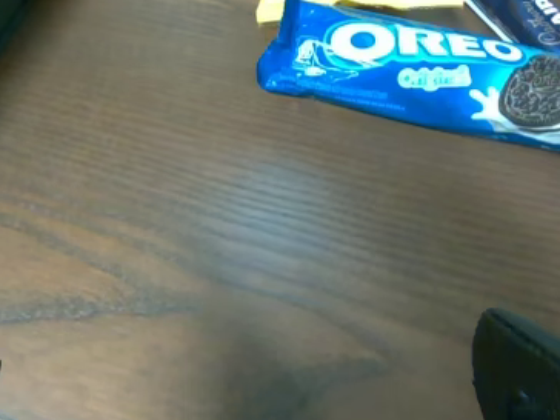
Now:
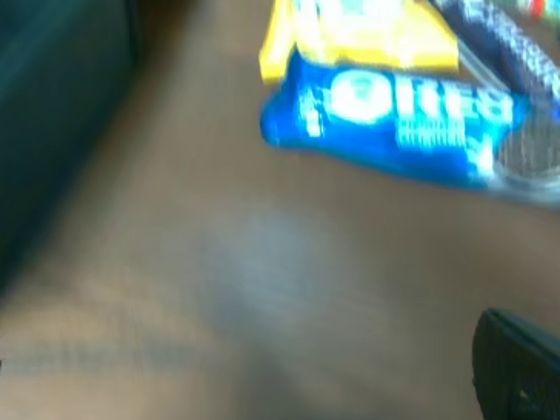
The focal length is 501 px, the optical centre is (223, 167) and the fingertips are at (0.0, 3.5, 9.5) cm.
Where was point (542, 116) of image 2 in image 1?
[550, 56]
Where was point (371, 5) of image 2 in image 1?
out of view
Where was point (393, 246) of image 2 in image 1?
[392, 191]
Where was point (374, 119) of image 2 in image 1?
[375, 61]
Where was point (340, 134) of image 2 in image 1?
[340, 78]
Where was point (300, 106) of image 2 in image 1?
[298, 49]
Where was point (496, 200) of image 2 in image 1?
[499, 141]
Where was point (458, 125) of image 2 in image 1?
[463, 65]
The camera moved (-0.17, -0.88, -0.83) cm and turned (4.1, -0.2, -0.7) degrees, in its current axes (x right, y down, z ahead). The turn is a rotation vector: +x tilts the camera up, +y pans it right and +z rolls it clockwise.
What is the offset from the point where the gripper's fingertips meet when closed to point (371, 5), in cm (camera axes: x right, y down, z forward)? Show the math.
Same point in image 1: out of view, so can't triangulate
Estimated depth: about 30.1 cm
Right of the camera = (x - centre x) * depth / focal length = (371 - 223) * 30.1 / 501 = 8.9 cm
Down from the camera = (y - centre y) * depth / focal length = (5 - 167) * 30.1 / 501 = -9.7 cm
From the fingertips = (right, down, depth) - fingertips = (8.9, -9.7, 30.1) - (0.0, 3.5, 9.5) = (8.9, -13.2, 20.6) cm
Is that point where the fingertips would close? no
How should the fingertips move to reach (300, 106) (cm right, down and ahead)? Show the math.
Same point in image 1: (298, 49)
Lens distortion: small
Without the rotation = (298, 49) rotated by (-4.1, 0.2, 0.7) degrees = (300, 87)
Parallax in y = 87 - 106 = -19 px
Pixels from centre = 87 - 167 = -80 px
Depth = (focal length * move down - pixels from centre * move ahead) / parallax = (501 * (-0.88) - (-80) * (-0.83)) / (-19) = (-440.88 - 66.4) / (-19) = -507.28 / (-19) = 26.7 cm
Right of the camera = (x - centre x) * depth / focal length = (300 - 223) * 26.7 / 501 = 4.1 cm
Down from the camera = (y - centre y) * depth / focal length = (106 - 167) * 26.7 / 501 = -3.3 cm
From the fingertips = (right, down, depth) - fingertips = (4.1, -3.3, 26.7) - (0.0, 3.5, 9.5) = (4.1, -6.8, 17.2) cm
Is that point where the fingertips would close? no
